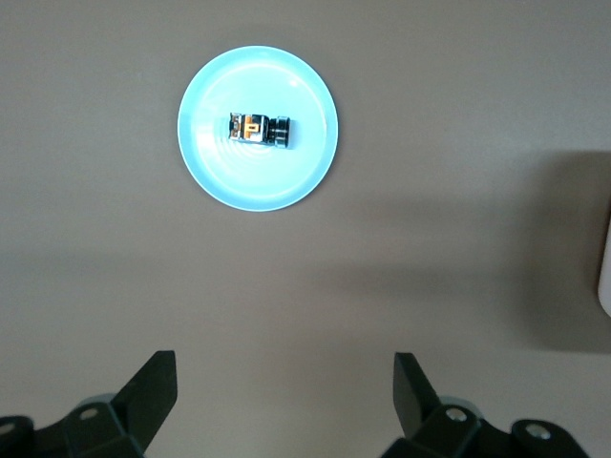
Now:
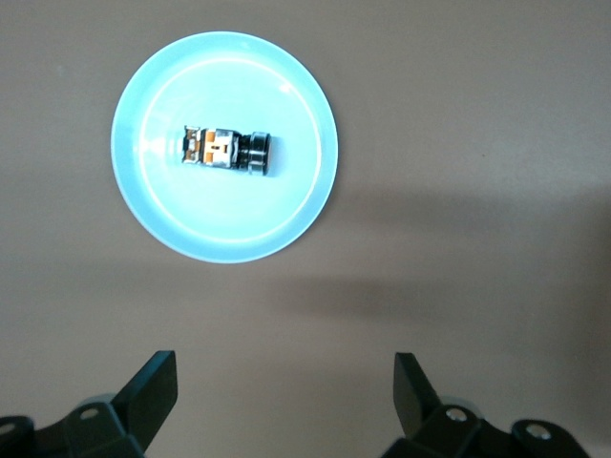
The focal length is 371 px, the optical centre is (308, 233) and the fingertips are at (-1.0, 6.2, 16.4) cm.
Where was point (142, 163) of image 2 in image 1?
[197, 141]
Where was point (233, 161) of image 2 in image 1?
[265, 137]
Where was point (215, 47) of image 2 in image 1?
[248, 57]
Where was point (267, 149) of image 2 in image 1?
[288, 128]
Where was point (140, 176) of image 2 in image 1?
[196, 151]
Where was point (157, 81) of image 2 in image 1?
[208, 82]
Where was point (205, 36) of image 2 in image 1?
[242, 50]
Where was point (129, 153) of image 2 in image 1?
[188, 134]
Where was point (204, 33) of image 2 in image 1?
[241, 48]
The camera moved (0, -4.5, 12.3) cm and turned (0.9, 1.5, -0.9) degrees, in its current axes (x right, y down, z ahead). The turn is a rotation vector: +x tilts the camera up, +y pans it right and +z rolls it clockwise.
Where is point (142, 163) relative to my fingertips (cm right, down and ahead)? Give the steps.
In image 1: (197, 141)
Lens distortion: small
Corrected for the turn = (197, 141) rotated by (-0.9, -1.5, 0.9) degrees = (188, 145)
Shift in x = 188 - 142 = 46 px
Pixels from centre = 188 - 308 = -120 px
Depth = (focal length * move right - pixels from centre * move ahead) / shift = (371 * 0 - (-120) * 12.3) / 46 = (0 - (-1476)) / 46 = 1476 / 46 = 32.1 cm
Right of the camera = (x - centre x) * depth / focal length = (142 - 308) * 32.1 / 371 = -14.4 cm
Down from the camera = (y - centre y) * depth / focal length = (163 - 233) * 32.1 / 371 = -6.1 cm
From the fingertips = (right, down, depth) - fingertips = (-14.4, -6.1, 32.1) - (-1.0, 6.2, 16.4) = (-13.4, -12.3, 15.7) cm
Between the fingers? no
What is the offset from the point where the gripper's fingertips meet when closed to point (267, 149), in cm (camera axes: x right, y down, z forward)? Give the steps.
In image 1: (288, 128)
Lens distortion: small
Corrected for the turn = (288, 128) rotated by (-0.9, -1.5, 0.9) degrees = (280, 134)
Shift in y = 134 - 149 = -15 px
Pixels from centre = 134 - 233 = -99 px
Depth = (focal length * move down - pixels from centre * move ahead) / shift = (371 * (-4.5) - (-99) * 12.3) / (-15) = (-1669.5 - (-1217.7)) / (-15) = -451.8 / (-15) = 30.1 cm
Right of the camera = (x - centre x) * depth / focal length = (267 - 308) * 30.1 / 371 = -3.3 cm
Down from the camera = (y - centre y) * depth / focal length = (149 - 233) * 30.1 / 371 = -6.8 cm
From the fingertips = (right, down, depth) - fingertips = (-3.3, -6.8, 30.1) - (-1.0, 6.2, 16.4) = (-2.3, -13.0, 13.7) cm
Between the fingers? no
